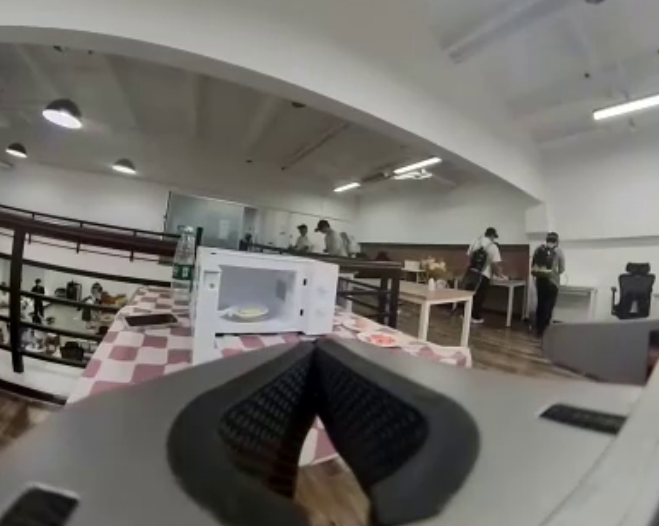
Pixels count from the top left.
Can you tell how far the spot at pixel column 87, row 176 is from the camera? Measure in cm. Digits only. 341.5
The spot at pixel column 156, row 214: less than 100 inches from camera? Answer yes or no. No
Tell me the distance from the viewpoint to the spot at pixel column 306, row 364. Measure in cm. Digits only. 10.4
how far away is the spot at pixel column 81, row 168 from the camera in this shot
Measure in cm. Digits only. 325.7
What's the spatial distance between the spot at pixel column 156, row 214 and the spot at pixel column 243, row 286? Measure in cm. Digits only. 459.2
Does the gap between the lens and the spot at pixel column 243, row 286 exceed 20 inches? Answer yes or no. Yes
